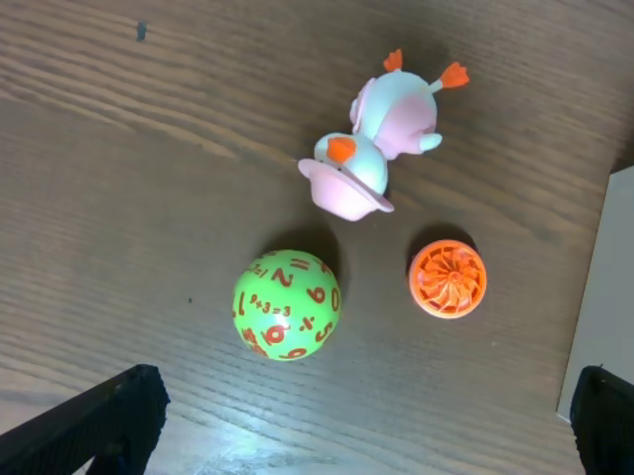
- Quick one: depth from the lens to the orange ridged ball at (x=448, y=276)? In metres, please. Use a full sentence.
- The orange ridged ball at (x=448, y=276) is at a depth of 0.27 metres.
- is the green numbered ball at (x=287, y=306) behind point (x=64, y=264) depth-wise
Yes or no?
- No
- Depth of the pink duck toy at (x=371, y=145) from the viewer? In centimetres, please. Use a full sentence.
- From the viewpoint of this photo, the pink duck toy at (x=371, y=145) is 26 centimetres away.
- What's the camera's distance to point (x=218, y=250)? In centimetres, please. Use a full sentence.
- The distance from the camera to point (x=218, y=250) is 30 centimetres.
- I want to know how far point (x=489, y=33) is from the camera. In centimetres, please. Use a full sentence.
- Seen from the camera, point (x=489, y=33) lies at a depth of 32 centimetres.
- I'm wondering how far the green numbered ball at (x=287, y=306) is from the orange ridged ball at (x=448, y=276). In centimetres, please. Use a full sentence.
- Between the orange ridged ball at (x=448, y=276) and the green numbered ball at (x=287, y=306), the distance is 11 centimetres.
